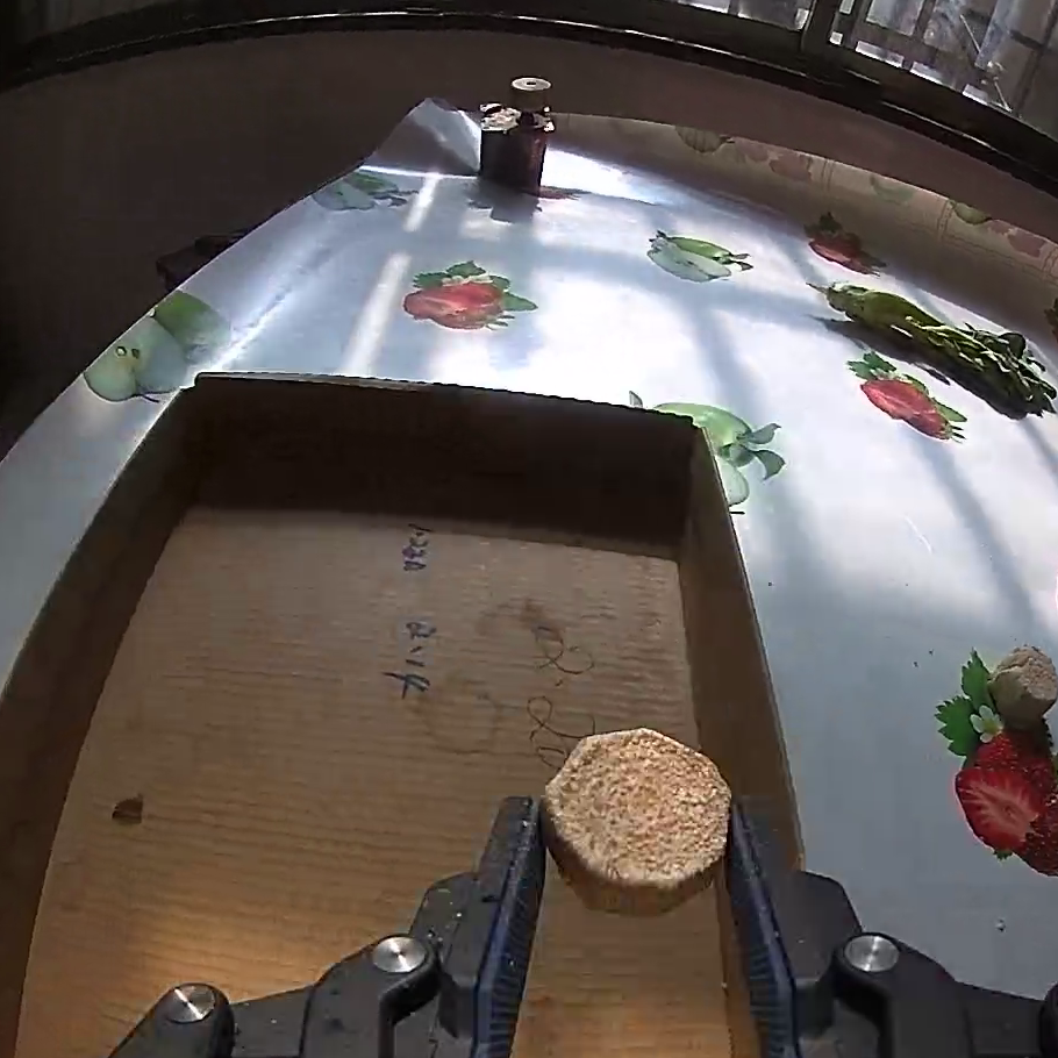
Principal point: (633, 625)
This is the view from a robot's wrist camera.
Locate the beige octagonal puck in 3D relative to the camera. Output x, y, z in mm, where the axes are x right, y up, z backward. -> (1, -31, -115)
